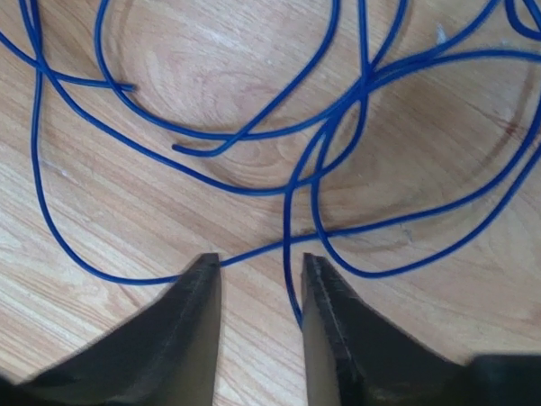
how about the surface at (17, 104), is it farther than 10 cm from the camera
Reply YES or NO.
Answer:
YES.
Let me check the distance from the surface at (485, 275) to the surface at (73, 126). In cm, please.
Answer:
12.8 cm.
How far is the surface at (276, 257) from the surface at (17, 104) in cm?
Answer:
9.2 cm.
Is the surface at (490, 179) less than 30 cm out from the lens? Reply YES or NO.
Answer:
YES.
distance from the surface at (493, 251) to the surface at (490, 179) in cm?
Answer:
2.1 cm.
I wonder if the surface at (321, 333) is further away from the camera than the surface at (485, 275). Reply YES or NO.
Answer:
NO.
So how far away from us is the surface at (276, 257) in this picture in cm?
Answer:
17.6 cm.
